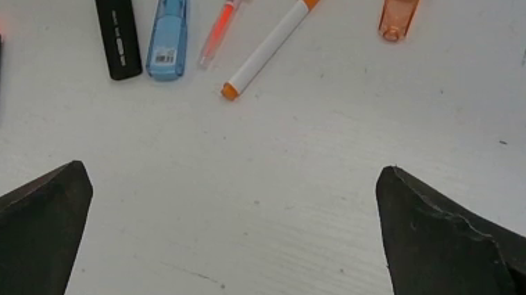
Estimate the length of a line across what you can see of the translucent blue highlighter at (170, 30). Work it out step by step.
Physical span ~ 2.5 cm
Edges: (153, 28), (186, 32)
Apparent span = sqrt((186 - 153)**2 + (32 - 28)**2) = 33 px
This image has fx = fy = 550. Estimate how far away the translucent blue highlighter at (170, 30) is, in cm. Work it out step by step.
Distance = focal length * physical span / apparent span = 550 * 2.5 / 33 = 41.7 cm
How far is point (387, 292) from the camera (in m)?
0.320
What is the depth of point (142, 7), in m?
0.426
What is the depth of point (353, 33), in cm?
39.7
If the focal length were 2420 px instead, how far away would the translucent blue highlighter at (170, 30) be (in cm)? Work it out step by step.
Distance = focal length * physical span / apparent span = 2420 * 2.5 / 33 = 183.3 cm
